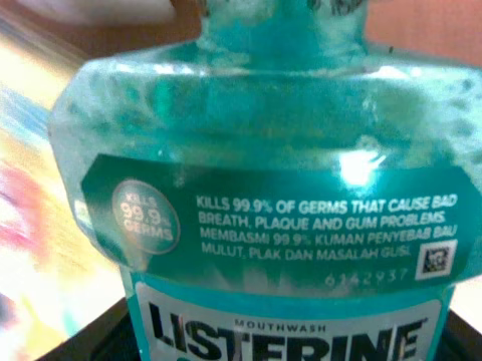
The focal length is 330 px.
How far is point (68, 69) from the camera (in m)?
0.197
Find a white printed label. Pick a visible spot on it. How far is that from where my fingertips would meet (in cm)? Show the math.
Where the fingertips would meet: at (277, 298), depth ≈ 9.5 cm
White printed label: at (195, 332), depth ≈ 5.2 cm
Ahead = object depth − fingertip depth = 5.2 − 9.5 = -4.3 cm
Right of the fingertips ≈ -1.3 cm
Down from the fingertips ≈ -1.0 cm
Distance = √(ahead² + right² + down²) = √((-4.3)² + (-1.3)² + (-1.0)²) = 4.6 cm
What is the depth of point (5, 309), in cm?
17.0
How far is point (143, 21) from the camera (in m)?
0.189
